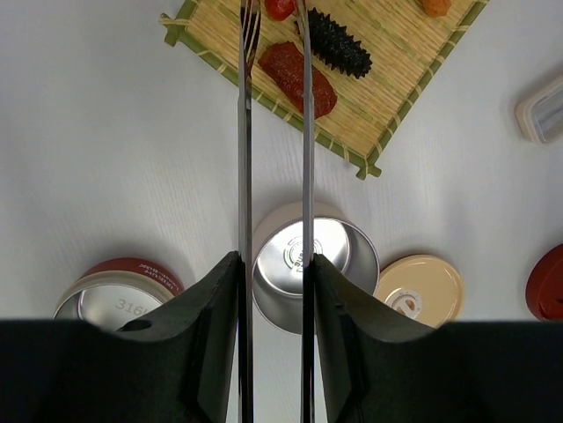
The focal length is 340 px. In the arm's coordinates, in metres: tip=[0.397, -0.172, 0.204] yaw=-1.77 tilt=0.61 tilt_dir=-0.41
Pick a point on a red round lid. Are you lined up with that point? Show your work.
Red round lid: pixel (544, 288)
Spot straight below the gripper: (251, 183)
Gap right in the image: about 0.343 m
Gap up in the image: about -0.128 m
Image right, in the arm's axes = (cos(yaw), sin(yaw)) = (cos(-1.77), sin(-1.77)) = (-0.198, -0.980)
Image up, in the arm's axes = (-sin(yaw), cos(yaw)) = (0.980, -0.198)
Move = gap right * image right + gap up * image up = 0.343 * (-0.198, -0.980) + (-0.128) * (0.980, -0.198) = (-0.193, -0.311) m
Target = tip + move = (0.397, -0.172) + (-0.193, -0.311) = (0.204, -0.483) m
Length of the move = sqrt((-0.193)^2 + (-0.311)^2) = 0.366 m
Lined up (within 0.02 m)? 0.366 >= 0.02, so no
